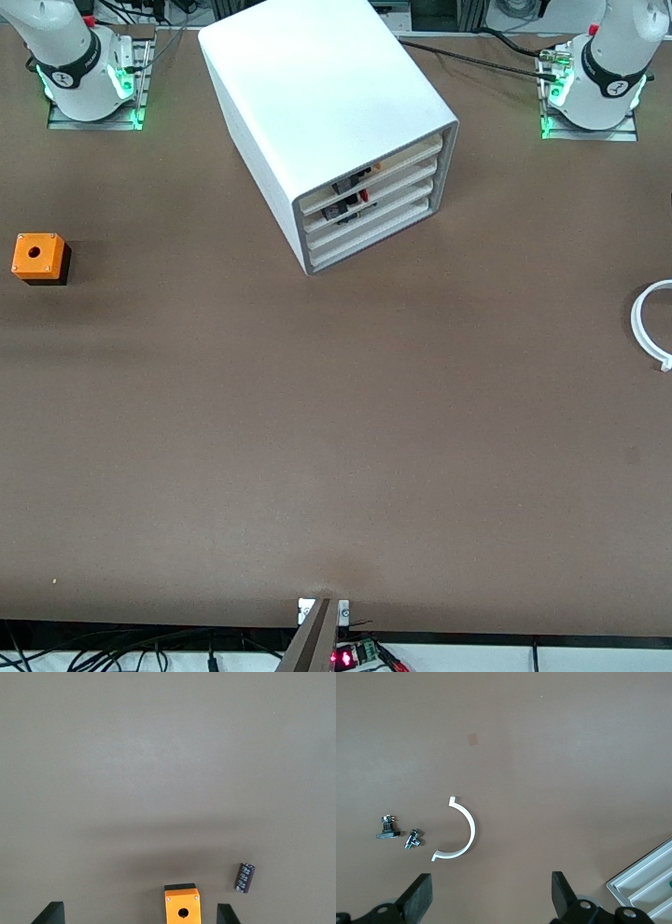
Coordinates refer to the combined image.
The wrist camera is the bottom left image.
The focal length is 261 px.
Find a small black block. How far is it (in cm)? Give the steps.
Pixel: (244, 877)
Opposite edges: (239, 892), (248, 863)
Apparent size = sqrt((248 - 239)^2 + (892 - 863)^2) = 30 px
Real size ≈ 6.7 cm
Distance = focal length * real size / apparent size = 261 * 6.7 / 30 = 58.3 cm
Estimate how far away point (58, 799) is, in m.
0.573
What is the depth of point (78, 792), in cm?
57.2
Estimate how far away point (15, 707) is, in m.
0.547
